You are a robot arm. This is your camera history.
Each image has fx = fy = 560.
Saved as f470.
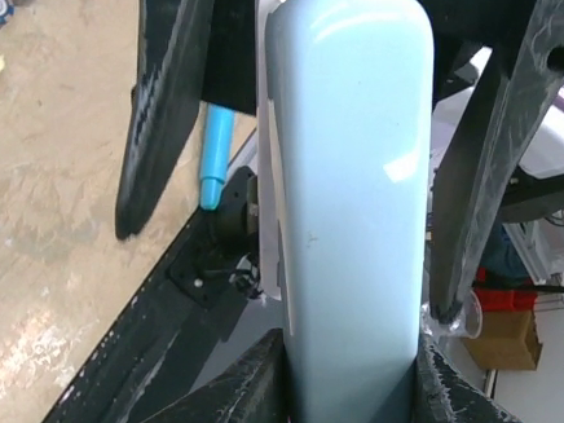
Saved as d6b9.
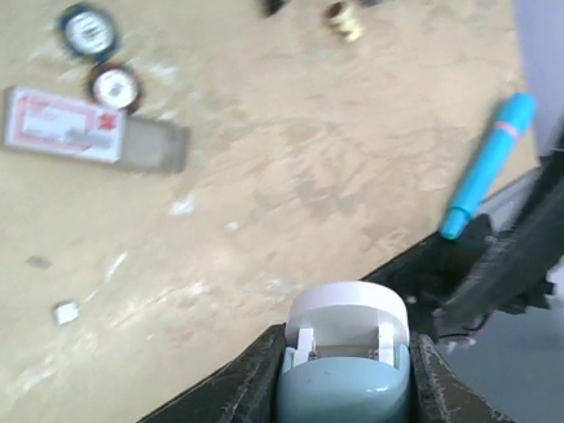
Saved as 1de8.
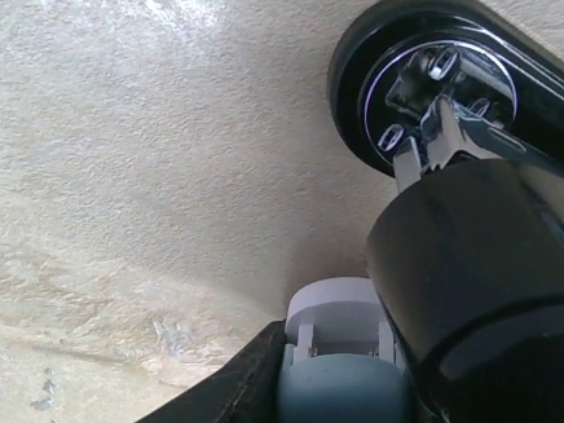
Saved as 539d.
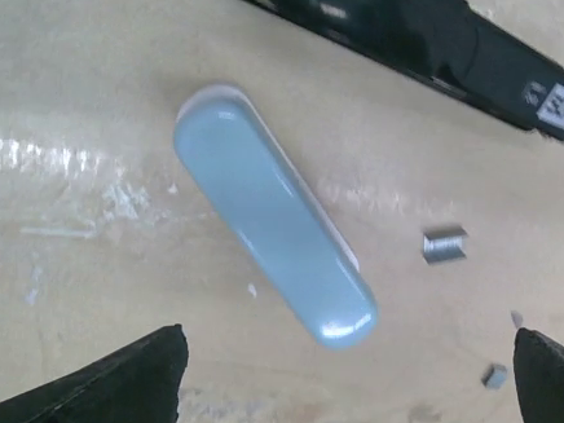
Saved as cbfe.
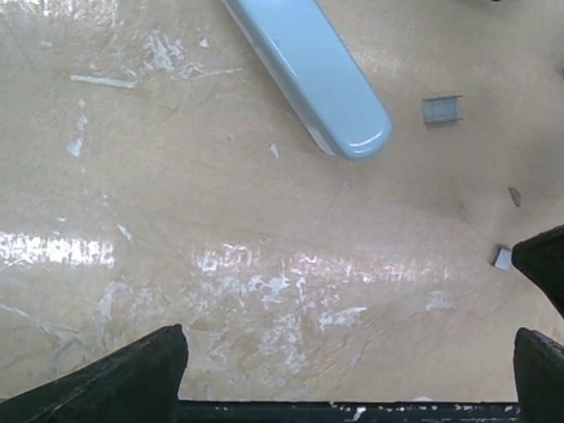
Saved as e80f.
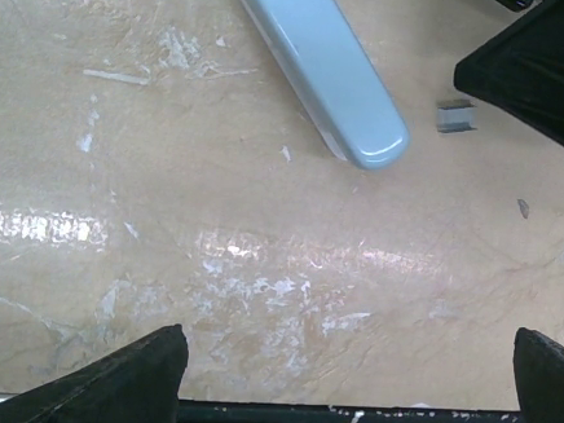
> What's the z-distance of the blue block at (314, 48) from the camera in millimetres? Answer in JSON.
{"result_mm": 228}
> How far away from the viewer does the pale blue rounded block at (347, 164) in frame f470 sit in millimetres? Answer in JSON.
{"result_mm": 100}
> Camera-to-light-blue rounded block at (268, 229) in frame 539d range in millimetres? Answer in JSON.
{"result_mm": 197}
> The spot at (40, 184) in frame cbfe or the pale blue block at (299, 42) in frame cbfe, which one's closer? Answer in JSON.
{"result": "pale blue block at (299, 42) in frame cbfe"}
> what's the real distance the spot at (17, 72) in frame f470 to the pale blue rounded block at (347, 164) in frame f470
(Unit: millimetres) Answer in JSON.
{"result_mm": 573}
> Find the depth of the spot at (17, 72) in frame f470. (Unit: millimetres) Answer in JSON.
{"result_mm": 594}
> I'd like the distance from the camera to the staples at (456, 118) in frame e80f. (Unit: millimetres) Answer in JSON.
{"result_mm": 292}
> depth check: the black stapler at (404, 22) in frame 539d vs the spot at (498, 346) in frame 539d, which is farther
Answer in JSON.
{"result": "spot at (498, 346) in frame 539d"}
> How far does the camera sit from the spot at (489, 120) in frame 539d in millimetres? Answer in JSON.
{"result_mm": 237}
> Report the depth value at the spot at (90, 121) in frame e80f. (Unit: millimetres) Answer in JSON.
{"result_mm": 264}
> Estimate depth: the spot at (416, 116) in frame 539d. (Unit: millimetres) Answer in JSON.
{"result_mm": 233}
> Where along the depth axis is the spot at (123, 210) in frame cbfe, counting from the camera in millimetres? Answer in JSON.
{"result_mm": 283}
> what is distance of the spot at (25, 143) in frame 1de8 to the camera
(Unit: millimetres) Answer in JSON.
{"result_mm": 129}
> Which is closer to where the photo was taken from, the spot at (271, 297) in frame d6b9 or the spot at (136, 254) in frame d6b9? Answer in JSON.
{"result": "spot at (136, 254) in frame d6b9"}
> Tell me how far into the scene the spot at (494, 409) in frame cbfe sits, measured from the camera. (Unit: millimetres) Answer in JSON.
{"result_mm": 352}
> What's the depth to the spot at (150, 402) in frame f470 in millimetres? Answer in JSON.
{"result_mm": 597}
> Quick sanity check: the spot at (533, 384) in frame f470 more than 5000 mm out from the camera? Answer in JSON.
{"result": false}
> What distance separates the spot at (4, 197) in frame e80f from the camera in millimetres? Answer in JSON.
{"result_mm": 267}
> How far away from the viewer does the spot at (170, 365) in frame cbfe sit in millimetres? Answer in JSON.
{"result_mm": 139}
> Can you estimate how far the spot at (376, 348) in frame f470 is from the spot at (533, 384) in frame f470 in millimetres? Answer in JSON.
{"result_mm": 2935}
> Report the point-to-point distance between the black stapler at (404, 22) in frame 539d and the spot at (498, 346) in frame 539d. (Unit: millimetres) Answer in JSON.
{"result_mm": 210}
